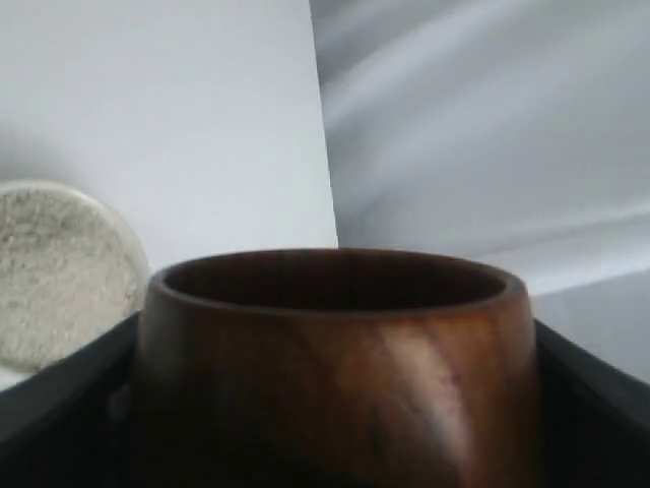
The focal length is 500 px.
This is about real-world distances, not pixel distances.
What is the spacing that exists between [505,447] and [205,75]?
538mm

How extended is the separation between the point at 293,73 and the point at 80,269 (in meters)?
0.47

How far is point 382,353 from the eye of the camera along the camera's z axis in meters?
0.07

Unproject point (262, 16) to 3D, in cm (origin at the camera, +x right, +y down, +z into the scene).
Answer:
(-8.5, -28.6, 69.4)

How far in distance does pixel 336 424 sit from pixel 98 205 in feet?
1.03

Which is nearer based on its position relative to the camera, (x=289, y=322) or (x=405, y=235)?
(x=289, y=322)

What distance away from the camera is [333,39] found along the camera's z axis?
2.794 feet

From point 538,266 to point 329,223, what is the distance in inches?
10.14

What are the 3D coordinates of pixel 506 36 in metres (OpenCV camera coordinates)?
(0.245, -0.254, 0.681)

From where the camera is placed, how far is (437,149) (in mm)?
714

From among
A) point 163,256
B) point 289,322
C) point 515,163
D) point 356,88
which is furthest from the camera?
point 356,88

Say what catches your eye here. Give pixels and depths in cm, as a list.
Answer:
- wooden cup (336,345): 6.8 cm

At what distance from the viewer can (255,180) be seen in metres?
0.56

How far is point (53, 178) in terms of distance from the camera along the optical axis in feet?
1.21

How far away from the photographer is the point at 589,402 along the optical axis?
0.08 metres

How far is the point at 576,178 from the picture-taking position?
58.6cm

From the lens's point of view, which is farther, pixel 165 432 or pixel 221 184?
pixel 221 184

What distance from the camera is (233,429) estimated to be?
69mm
